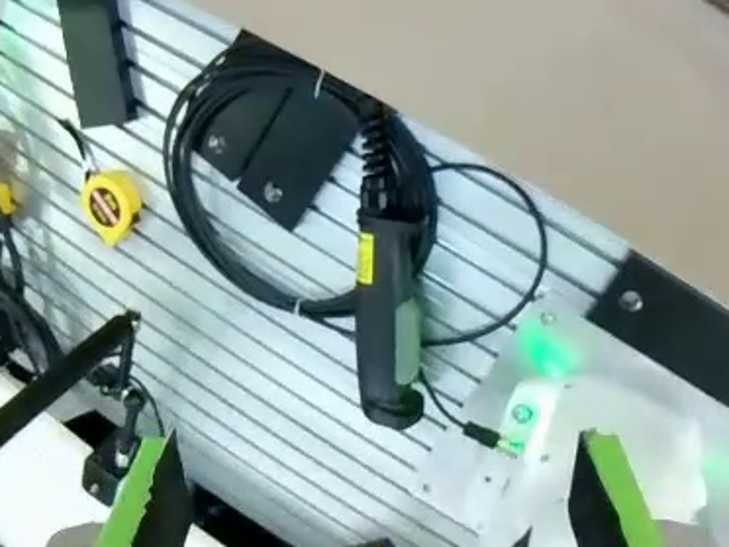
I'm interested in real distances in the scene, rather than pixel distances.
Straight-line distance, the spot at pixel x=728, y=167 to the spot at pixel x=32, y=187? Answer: The segment joining the spot at pixel x=728, y=167 and the spot at pixel x=32, y=187 has a length of 651 millimeters.
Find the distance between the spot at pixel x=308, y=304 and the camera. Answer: The spot at pixel x=308, y=304 has a depth from the camera of 609 millimeters.
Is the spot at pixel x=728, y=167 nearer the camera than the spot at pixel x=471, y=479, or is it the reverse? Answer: Of the spot at pixel x=471, y=479 and the spot at pixel x=728, y=167, the one nearer the lens is the spot at pixel x=728, y=167.
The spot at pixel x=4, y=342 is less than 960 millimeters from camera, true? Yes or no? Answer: yes
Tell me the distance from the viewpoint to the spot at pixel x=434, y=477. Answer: Seen from the camera, the spot at pixel x=434, y=477 lies at a depth of 625 millimeters.
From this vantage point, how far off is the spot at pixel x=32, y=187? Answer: The photo places the spot at pixel x=32, y=187 at a depth of 692 millimeters.
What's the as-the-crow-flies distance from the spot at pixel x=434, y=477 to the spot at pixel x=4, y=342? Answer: A straight line from the spot at pixel x=434, y=477 to the spot at pixel x=4, y=342 would be 511 millimeters long.
